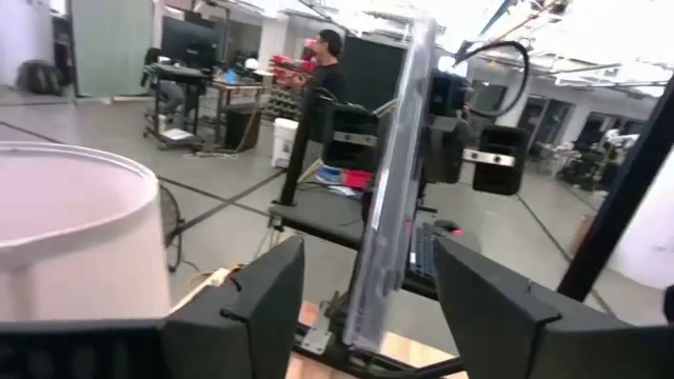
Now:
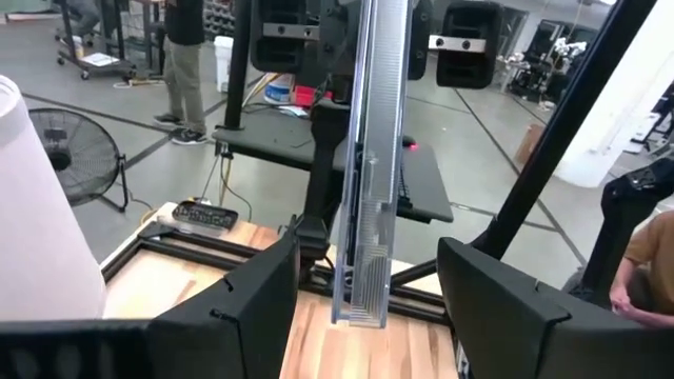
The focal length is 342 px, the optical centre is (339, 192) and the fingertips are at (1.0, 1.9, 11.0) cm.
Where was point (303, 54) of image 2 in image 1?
[363, 156]
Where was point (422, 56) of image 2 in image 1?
[457, 165]
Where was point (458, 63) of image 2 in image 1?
[490, 173]
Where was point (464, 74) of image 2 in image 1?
[496, 182]
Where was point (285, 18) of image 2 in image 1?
[352, 129]
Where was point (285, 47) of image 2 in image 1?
[349, 150]
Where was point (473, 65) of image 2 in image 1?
[503, 176]
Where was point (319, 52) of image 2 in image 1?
[374, 156]
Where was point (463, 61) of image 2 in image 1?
[495, 172]
